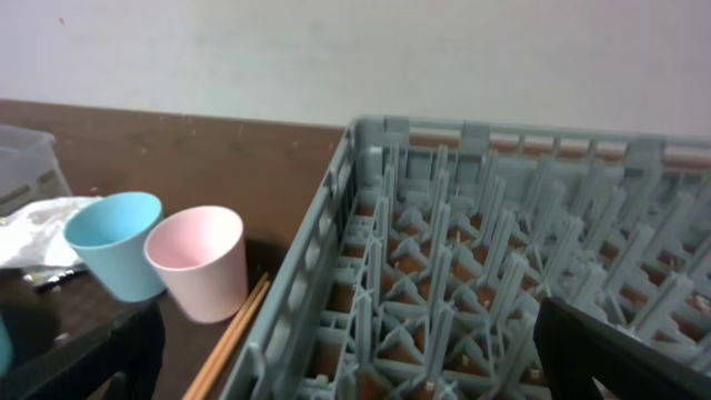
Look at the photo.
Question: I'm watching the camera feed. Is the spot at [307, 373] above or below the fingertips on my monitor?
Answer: below

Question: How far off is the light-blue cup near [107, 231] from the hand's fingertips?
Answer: 33.0 cm

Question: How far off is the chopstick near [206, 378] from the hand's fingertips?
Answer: 24.1 cm

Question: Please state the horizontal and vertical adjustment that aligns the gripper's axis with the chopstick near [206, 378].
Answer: 11.5 cm to the left, then 17.3 cm down

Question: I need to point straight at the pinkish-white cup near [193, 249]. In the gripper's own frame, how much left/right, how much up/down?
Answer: 14.6 cm to the left, then 10.8 cm down

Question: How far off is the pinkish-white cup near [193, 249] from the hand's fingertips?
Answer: 27.5 cm

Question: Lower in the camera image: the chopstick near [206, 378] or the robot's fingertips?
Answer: the chopstick near [206, 378]

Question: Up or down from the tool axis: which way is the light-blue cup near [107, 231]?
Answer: down

